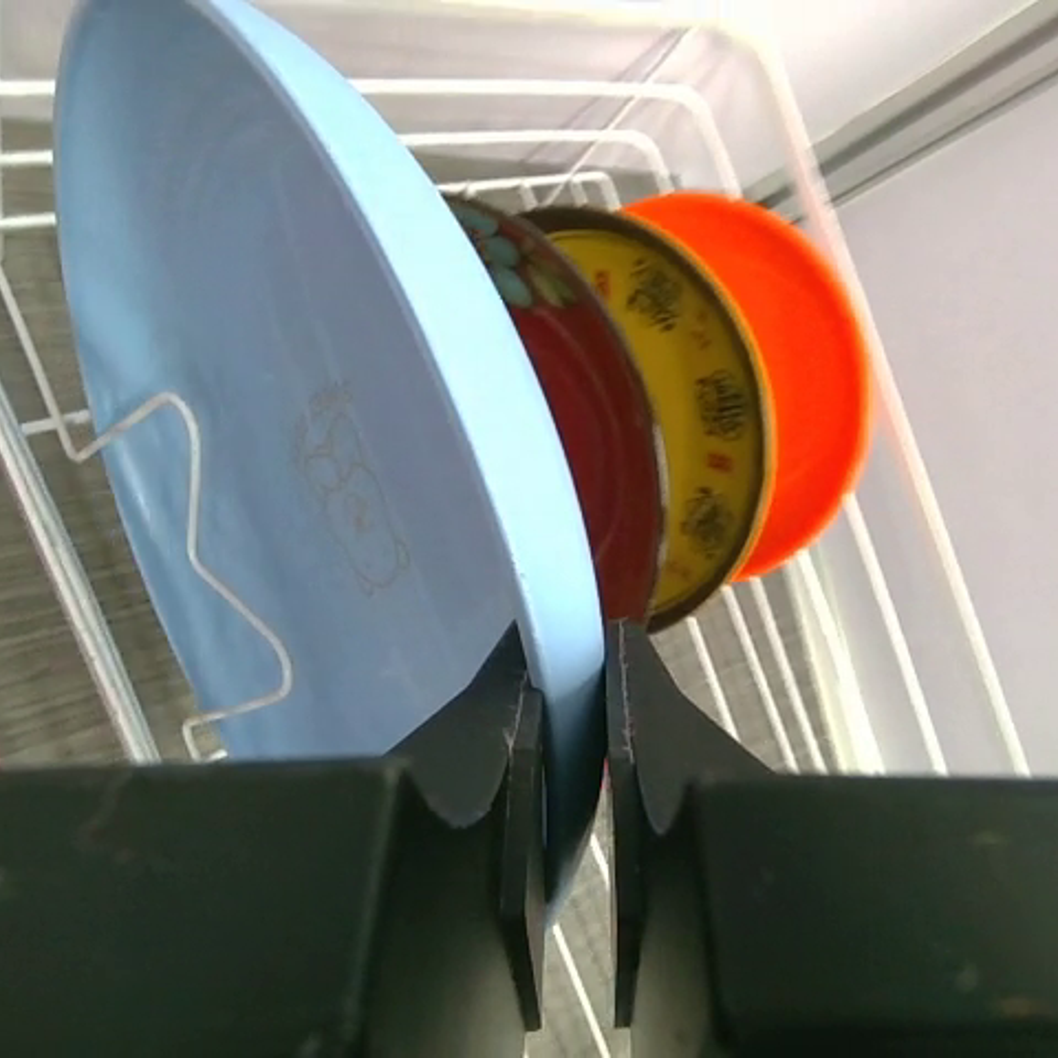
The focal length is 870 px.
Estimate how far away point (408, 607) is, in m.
0.177
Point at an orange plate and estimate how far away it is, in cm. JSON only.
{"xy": [794, 303], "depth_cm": 30.7}
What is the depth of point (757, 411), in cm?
26.0
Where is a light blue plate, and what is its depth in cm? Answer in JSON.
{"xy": [270, 265], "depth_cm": 17.0}
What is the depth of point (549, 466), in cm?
10.9
